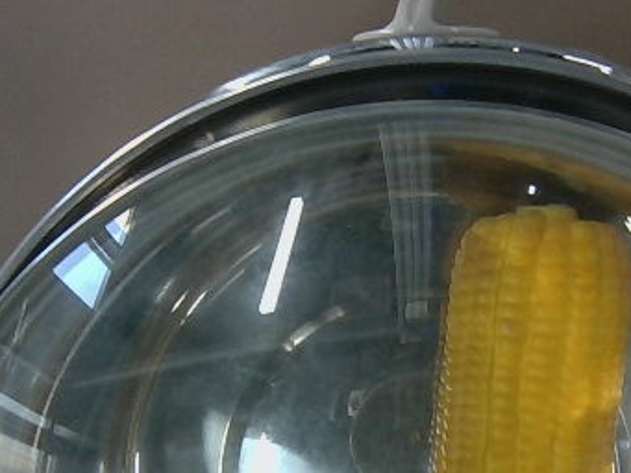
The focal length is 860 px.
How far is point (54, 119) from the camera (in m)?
0.314
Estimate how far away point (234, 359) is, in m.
0.263
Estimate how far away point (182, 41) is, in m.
0.308
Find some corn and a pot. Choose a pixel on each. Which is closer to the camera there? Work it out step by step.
Corn: at (537, 316), depth: about 21.9 cm
Pot: at (174, 422), depth: about 26.0 cm
Compare the depths: 21.9 < 26.0
Closer: corn
